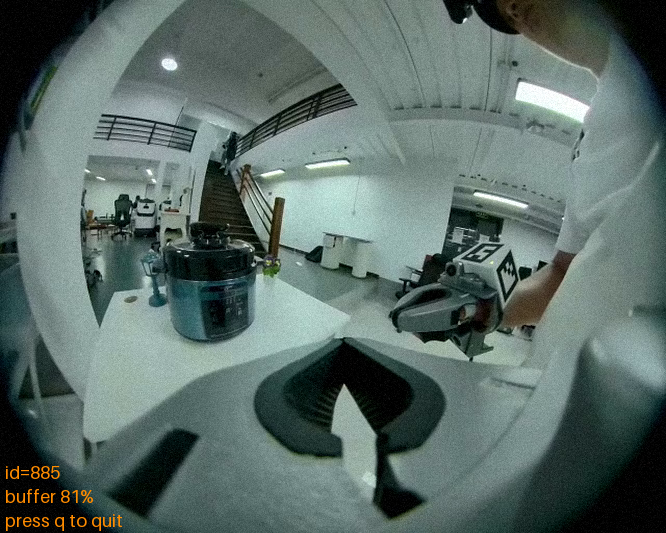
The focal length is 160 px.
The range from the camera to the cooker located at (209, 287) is twenty-eight centimetres.
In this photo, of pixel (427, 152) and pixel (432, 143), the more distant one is pixel (427, 152).
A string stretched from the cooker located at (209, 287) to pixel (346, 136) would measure three hundred two centimetres.
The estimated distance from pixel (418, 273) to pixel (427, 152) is two hundred twenty-four centimetres.
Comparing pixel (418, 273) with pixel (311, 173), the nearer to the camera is pixel (418, 273).
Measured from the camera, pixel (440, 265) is two hundred thirteen centimetres away.
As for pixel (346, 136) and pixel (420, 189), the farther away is pixel (420, 189).
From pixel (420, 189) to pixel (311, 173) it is two hundred ninety-nine centimetres.
